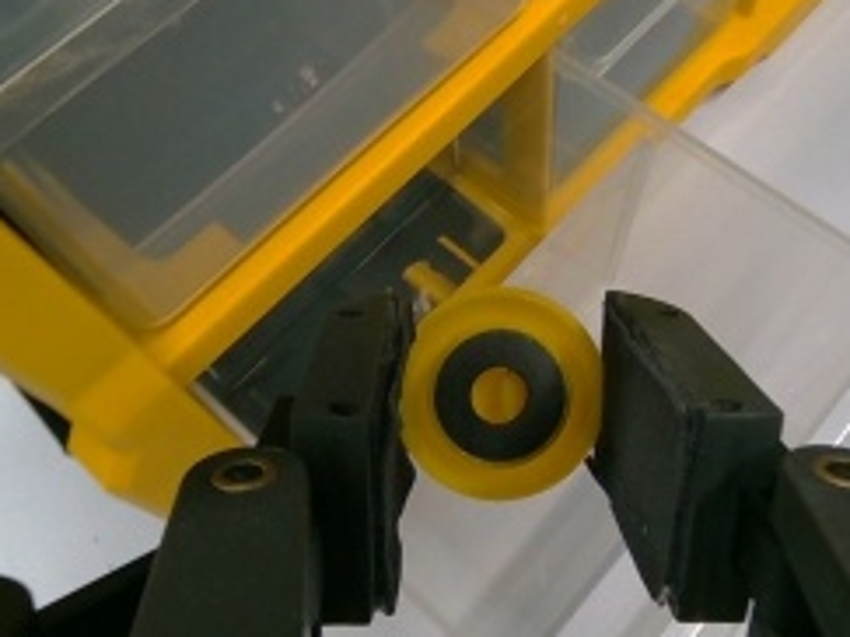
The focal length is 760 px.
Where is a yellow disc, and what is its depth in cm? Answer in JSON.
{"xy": [498, 400], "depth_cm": 9.4}
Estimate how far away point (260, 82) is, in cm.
12.9
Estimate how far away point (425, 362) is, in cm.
9.4
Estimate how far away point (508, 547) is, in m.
0.243
